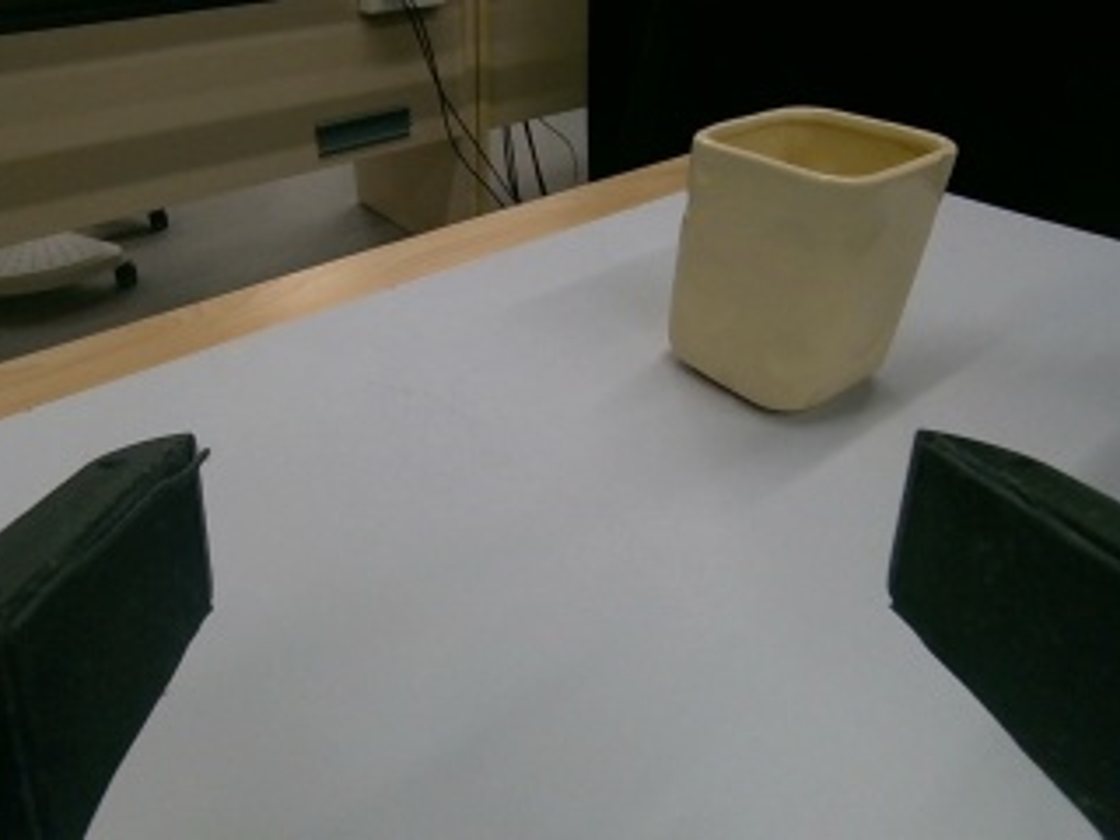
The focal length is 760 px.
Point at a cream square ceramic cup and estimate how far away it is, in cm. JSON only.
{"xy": [817, 183], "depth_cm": 26.8}
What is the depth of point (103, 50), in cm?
116.6
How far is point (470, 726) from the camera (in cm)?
21.8
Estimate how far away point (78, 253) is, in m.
1.676
